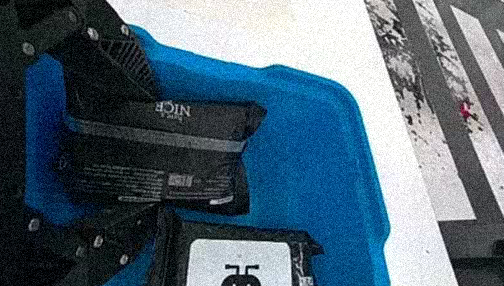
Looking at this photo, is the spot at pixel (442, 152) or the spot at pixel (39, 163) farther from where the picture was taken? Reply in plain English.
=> In terms of distance to the camera, between the spot at pixel (442, 152) and the spot at pixel (39, 163) the larger belongs to the spot at pixel (442, 152).
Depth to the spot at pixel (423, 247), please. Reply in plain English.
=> The distance from the camera to the spot at pixel (423, 247) comes out to 294 millimeters.
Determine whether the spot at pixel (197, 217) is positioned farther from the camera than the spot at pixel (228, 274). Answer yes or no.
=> Yes
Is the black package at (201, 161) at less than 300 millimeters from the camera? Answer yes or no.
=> Yes
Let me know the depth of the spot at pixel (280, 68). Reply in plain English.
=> The camera is separated from the spot at pixel (280, 68) by 199 millimeters.
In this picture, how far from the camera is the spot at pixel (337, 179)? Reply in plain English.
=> Seen from the camera, the spot at pixel (337, 179) lies at a depth of 211 millimeters.
